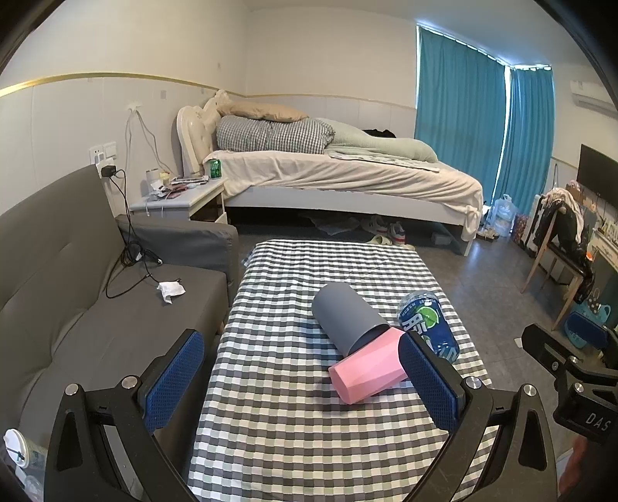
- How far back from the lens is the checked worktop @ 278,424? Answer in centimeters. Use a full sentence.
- Seen from the camera, the checked worktop @ 278,424 lies at a depth of 21.9 cm.
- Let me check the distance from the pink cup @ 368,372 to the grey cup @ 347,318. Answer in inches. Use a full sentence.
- Between the pink cup @ 368,372 and the grey cup @ 347,318, the distance is 3.0 in.
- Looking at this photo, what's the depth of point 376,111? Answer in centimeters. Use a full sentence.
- From where the picture was taken, point 376,111 is about 235.4 cm away.
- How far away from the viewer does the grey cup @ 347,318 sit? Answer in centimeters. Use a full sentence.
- Measured from the camera, the grey cup @ 347,318 is 28.4 cm away.
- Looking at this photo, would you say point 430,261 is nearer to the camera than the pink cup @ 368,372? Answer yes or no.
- no
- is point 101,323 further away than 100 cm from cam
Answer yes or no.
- no
